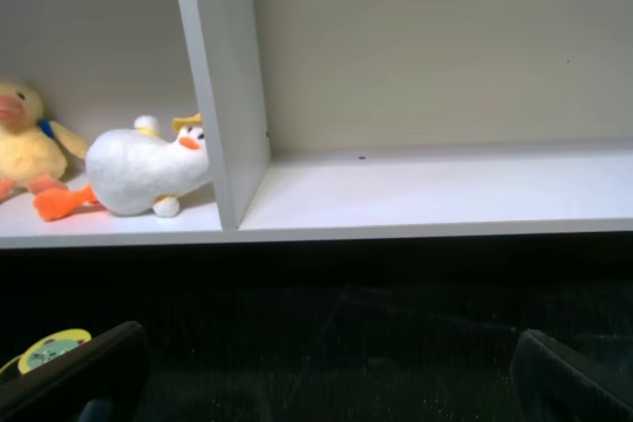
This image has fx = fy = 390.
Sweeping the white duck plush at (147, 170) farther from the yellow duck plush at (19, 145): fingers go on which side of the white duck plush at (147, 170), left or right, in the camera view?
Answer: Left.
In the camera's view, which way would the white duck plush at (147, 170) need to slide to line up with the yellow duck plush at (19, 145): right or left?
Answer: Left.
